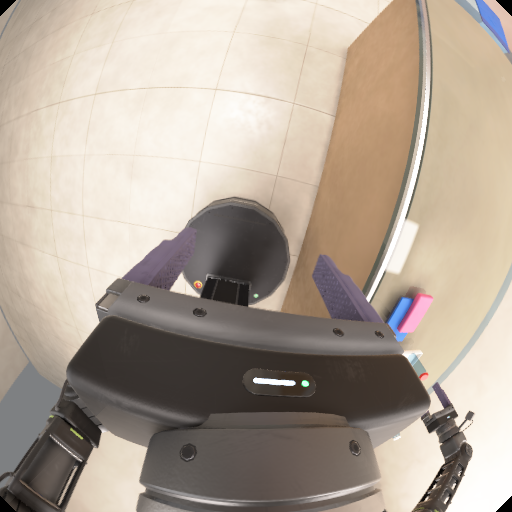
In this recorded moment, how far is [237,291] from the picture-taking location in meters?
1.01

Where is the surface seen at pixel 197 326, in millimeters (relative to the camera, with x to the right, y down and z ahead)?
(-18, 22, 61)

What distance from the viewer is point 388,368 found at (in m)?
0.05

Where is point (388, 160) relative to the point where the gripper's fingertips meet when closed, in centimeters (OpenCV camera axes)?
(39.7, -28.5, 31.7)

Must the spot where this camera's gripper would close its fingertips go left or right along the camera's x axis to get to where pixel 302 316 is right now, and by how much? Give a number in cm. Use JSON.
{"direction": "right", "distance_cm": 1.7}

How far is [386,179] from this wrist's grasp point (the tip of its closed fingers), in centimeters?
55.2

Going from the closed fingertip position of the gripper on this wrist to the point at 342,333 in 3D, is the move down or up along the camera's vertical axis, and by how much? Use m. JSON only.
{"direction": "down", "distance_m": 0.031}

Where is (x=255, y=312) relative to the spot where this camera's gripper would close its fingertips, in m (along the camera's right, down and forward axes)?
(-0.001, 0.022, -0.112)

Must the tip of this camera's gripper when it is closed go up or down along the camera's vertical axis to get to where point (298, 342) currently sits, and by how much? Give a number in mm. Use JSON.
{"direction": "down", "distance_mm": 30}

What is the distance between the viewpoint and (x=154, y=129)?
1002 millimetres

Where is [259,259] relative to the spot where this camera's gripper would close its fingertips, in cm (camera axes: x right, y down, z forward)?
(1.7, 2.0, 87.7)

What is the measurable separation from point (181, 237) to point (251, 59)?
1.31 metres

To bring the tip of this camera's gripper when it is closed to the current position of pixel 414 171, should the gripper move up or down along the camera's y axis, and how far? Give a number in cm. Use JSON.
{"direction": "up", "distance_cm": 17.6}

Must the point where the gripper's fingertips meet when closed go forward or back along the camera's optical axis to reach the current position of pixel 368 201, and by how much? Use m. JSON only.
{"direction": "forward", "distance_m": 0.422}

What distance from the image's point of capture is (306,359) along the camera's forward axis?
5.6 cm

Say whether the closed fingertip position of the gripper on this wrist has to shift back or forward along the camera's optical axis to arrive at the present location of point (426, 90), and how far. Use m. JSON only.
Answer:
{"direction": "forward", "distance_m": 0.066}

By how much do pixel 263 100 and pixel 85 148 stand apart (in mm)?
1242

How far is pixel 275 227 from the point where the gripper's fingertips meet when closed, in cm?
82.7

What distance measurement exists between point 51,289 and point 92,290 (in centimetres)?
74.0

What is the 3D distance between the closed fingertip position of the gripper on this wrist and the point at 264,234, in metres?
0.83
